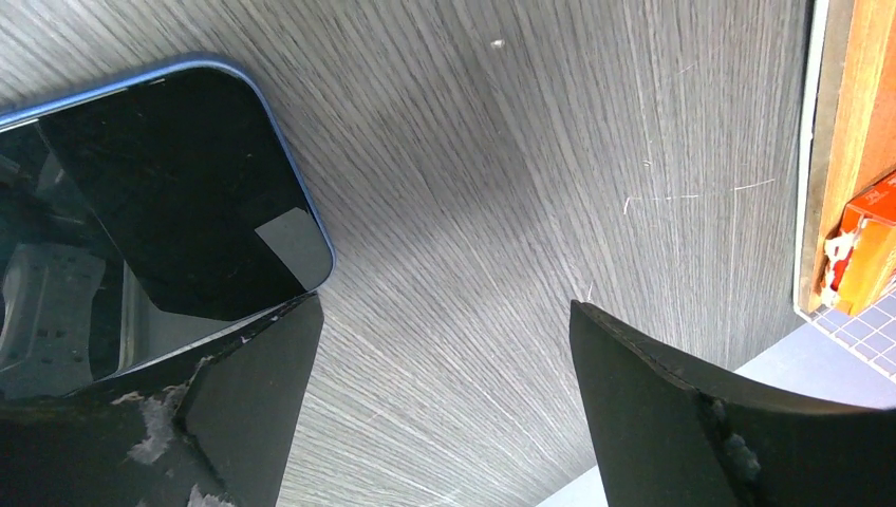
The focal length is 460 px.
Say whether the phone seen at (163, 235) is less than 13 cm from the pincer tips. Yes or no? Yes
